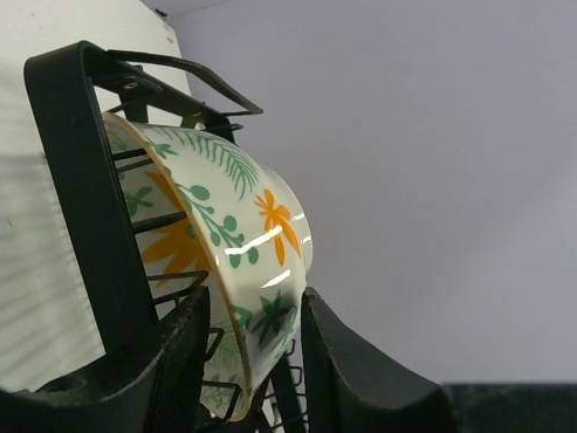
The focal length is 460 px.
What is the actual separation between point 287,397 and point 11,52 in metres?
0.313

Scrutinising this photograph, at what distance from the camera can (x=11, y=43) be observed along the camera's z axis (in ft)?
1.007

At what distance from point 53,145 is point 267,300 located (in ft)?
0.250

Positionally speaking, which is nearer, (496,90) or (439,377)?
(496,90)

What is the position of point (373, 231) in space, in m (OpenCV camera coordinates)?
(0.153, 0.027, 0.824)

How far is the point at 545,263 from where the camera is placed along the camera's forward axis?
0.799 metres

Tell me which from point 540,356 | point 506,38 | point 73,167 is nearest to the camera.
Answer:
point 73,167

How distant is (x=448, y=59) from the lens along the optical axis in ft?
2.565

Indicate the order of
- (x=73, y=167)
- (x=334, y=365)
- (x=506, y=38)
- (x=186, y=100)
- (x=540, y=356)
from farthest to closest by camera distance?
1. (x=540, y=356)
2. (x=506, y=38)
3. (x=186, y=100)
4. (x=73, y=167)
5. (x=334, y=365)

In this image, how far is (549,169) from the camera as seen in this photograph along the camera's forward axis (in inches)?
30.77

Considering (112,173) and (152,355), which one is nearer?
(152,355)

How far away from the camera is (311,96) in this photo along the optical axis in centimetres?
80.4

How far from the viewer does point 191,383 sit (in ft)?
0.369

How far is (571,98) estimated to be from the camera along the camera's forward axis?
766mm

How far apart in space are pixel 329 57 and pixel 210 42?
20.8 centimetres

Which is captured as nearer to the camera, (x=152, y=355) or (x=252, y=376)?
(x=152, y=355)

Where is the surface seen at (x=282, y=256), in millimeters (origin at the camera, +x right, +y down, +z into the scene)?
(-2, 13, 142)

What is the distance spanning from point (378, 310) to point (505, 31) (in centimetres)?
51.8

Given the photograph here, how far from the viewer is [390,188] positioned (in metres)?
0.814

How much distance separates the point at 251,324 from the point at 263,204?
0.129ft

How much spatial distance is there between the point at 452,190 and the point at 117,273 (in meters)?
0.754

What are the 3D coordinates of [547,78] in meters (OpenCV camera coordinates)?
(0.424, -0.225, 0.768)

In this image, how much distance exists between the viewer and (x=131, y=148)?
143 millimetres
